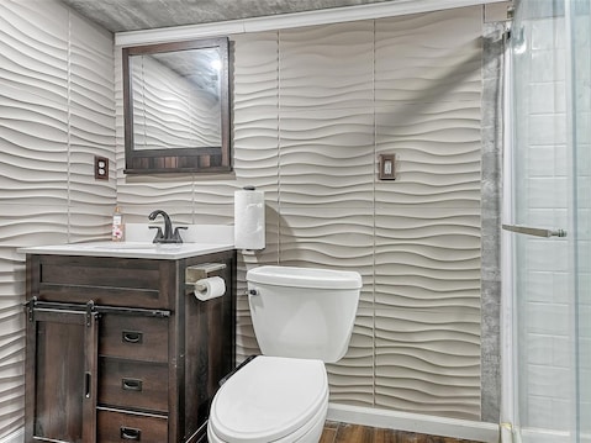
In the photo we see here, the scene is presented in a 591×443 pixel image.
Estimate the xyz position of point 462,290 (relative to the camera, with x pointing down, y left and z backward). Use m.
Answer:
(0.34, -0.82, -1.91)

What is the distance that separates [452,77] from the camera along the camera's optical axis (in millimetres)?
1911

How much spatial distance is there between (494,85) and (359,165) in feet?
2.43

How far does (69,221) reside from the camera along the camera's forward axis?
2.15 m

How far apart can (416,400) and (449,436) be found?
0.22 meters

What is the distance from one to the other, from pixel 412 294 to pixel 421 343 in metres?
0.25

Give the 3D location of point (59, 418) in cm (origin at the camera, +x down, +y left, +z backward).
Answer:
(87, 104, -181)

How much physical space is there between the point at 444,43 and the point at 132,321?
6.34 feet

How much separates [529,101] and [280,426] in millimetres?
1427

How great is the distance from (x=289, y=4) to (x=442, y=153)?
3.56 ft

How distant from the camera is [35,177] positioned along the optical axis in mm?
1963

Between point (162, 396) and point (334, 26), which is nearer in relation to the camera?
point (162, 396)

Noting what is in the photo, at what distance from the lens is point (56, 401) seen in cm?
182

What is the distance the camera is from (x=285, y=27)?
7.03ft

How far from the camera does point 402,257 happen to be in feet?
6.51

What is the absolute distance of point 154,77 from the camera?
7.75 feet

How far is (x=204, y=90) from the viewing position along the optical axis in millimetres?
2250

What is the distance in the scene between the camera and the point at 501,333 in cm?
178

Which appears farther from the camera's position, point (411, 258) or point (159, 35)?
point (159, 35)

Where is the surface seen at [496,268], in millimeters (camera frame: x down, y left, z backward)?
(226, -970, -1870)
